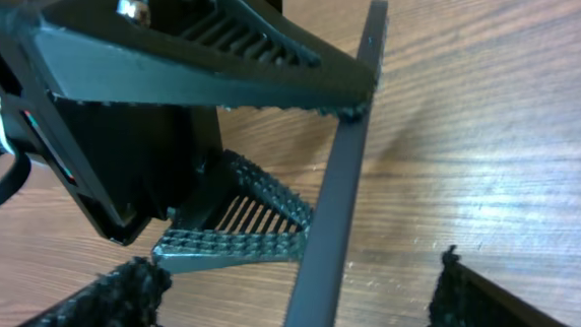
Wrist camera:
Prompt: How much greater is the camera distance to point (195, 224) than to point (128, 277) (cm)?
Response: 6.9 centimetres

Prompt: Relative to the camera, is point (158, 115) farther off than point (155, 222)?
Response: no

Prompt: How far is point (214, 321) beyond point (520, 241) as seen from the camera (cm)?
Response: 10.1 centimetres

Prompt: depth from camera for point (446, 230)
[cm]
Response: 23.2 centimetres

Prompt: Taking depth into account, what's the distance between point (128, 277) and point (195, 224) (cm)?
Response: 6.9 centimetres

